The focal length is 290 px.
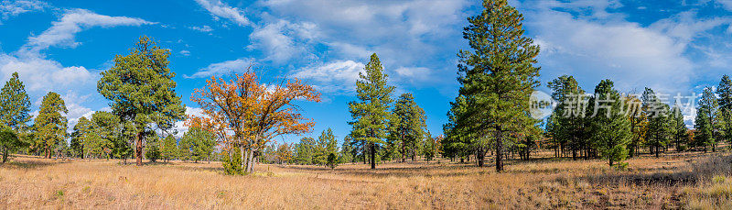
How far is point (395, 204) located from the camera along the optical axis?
36.9 ft

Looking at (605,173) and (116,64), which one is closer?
(605,173)

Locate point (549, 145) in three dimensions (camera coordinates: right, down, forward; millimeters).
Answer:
(35317, 7750, 56125)

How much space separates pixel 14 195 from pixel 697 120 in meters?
75.0

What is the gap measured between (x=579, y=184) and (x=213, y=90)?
20.8 metres

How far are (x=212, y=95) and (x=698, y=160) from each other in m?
28.2

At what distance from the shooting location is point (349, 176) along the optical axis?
2422cm

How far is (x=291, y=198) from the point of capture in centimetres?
1077

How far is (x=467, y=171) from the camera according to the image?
23000 millimetres

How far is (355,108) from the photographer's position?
33062 millimetres

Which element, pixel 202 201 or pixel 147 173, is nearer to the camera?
pixel 202 201

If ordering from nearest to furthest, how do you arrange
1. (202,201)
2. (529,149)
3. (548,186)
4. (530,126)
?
(202,201) < (548,186) < (530,126) < (529,149)

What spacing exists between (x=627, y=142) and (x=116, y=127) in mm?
47304

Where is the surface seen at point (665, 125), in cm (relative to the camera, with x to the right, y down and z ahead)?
(4005, 269, 3897)

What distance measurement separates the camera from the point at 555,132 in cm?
4016

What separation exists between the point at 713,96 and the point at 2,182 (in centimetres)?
8508

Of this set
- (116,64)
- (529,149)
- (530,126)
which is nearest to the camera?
(530,126)

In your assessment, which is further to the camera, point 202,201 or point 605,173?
point 605,173

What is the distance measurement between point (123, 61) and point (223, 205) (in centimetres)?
2497

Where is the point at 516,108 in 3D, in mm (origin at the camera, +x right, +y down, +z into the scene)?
(10285, 250, 19922)

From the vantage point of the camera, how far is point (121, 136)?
26.2 m

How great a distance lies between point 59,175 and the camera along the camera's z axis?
492 inches

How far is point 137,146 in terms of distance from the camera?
2673 cm
